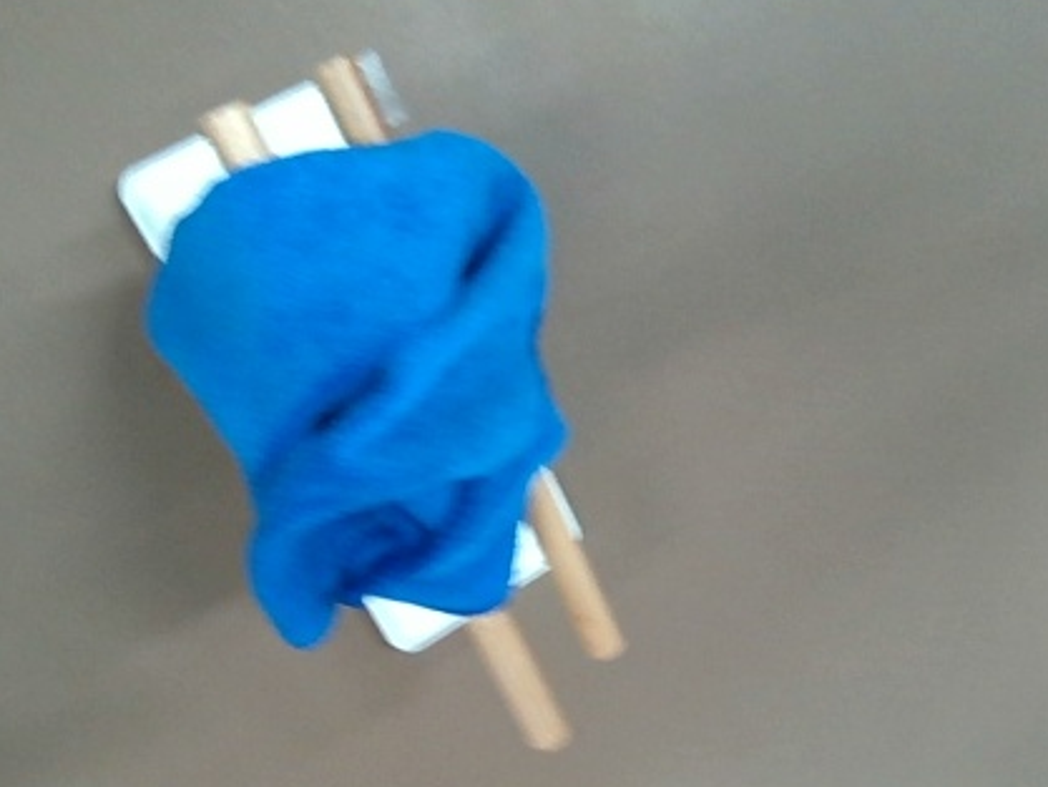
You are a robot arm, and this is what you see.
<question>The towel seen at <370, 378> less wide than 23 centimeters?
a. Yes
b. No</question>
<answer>a.</answer>
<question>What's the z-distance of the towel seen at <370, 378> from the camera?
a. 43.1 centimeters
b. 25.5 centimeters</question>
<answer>b.</answer>
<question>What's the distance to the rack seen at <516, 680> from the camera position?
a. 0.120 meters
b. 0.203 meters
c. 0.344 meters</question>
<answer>c.</answer>
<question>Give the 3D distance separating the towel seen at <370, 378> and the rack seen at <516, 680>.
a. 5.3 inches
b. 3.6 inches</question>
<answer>a.</answer>
